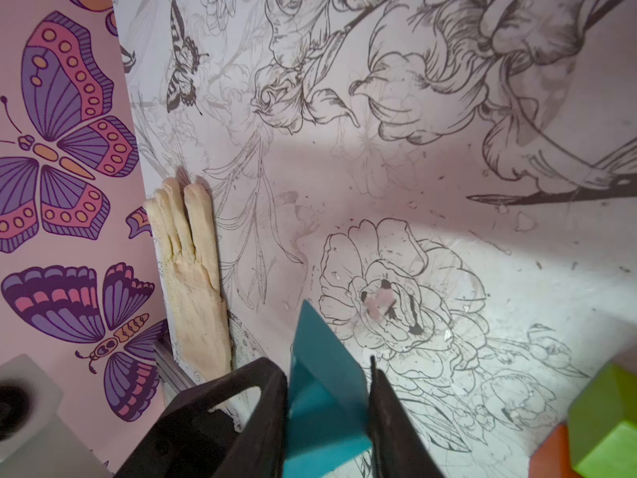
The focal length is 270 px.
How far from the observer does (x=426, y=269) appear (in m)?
0.142

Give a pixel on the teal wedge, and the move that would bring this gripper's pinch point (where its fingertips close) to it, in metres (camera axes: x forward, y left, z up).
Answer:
[324,397], offset (-0.013, 0.002, 0.004)

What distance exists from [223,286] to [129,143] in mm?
285

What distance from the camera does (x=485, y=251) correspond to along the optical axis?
122 millimetres

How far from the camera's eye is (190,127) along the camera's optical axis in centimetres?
25.8

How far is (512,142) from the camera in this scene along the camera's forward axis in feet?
0.349

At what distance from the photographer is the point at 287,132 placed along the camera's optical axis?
18.3 cm

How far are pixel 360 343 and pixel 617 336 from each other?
12.6 cm

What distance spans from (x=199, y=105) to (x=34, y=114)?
254mm

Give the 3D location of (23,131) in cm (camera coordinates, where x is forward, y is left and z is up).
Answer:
(32.9, 35.0, 11.9)

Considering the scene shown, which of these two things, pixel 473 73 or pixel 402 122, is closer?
pixel 473 73

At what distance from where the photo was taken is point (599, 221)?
96 mm

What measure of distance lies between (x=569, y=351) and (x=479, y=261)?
4.7 cm

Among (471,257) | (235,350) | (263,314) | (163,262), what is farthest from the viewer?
(163,262)

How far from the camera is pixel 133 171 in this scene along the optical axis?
1.394 ft

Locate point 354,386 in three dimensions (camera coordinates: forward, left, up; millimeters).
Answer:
(91, -12, -46)

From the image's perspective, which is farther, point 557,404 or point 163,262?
point 163,262

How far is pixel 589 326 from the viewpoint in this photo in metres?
0.105
